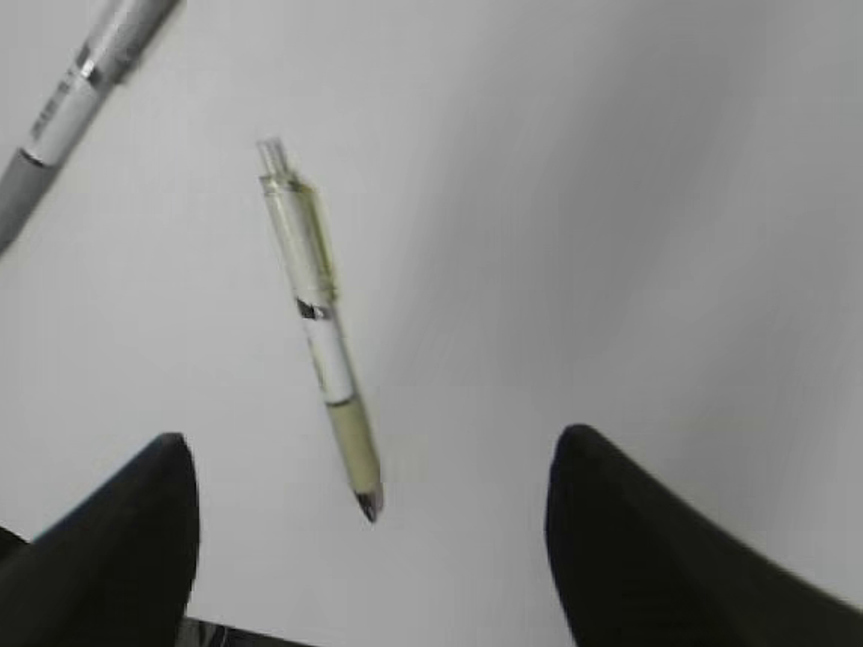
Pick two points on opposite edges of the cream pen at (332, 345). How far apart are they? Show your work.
True size ≈ 14.5 cm
Opposite edges: (274, 139), (380, 511)
Size in pixels = √((380 − 274)² + (511 − 139)²) = 387 px
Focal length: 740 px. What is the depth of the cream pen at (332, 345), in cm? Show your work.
Distance = focal length × true size ÷ size in pixels = 740 × 14.5 ÷ 387 = 27.7 cm
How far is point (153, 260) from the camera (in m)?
0.257
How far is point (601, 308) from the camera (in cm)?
26.5
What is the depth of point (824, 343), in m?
0.271
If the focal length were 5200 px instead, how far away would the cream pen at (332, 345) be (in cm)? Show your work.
Distance = focal length × true size ÷ size in pixels = 5200 × 14.5 ÷ 387 = 194.8 cm
